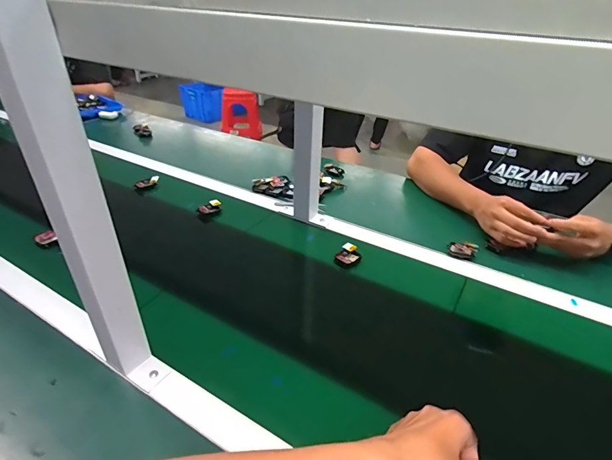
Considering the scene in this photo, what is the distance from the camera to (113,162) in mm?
996

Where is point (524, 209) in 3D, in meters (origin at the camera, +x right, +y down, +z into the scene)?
(0.394, -0.037, 0.679)

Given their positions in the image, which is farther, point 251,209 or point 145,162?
point 145,162

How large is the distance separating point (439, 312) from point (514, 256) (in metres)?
0.32

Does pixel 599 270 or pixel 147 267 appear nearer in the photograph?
pixel 599 270

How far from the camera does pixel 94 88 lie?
1490 mm

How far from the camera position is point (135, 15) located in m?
0.27

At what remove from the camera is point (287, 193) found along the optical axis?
867 mm

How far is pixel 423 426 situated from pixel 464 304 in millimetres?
758

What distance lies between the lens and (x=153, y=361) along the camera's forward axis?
1.581ft

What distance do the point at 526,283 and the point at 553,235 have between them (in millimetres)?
99

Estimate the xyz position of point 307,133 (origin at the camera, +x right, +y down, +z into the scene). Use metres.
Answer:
(0.003, -0.176, 0.690)

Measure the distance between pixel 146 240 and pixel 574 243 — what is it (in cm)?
90.9

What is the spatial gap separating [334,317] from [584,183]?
2.204ft

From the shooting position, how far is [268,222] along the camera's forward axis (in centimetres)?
80.5

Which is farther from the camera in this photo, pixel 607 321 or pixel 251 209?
pixel 251 209

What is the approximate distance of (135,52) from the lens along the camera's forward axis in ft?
1.04

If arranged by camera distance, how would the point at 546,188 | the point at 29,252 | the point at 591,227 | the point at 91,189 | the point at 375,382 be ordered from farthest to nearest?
the point at 375,382
the point at 546,188
the point at 29,252
the point at 591,227
the point at 91,189

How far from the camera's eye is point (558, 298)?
2.000 feet

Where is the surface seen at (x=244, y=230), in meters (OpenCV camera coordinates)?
(-0.132, 0.001, 0.808)

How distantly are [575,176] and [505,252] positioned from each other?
1.134 ft

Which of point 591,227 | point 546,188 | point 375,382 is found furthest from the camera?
point 375,382

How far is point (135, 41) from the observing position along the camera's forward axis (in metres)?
0.31
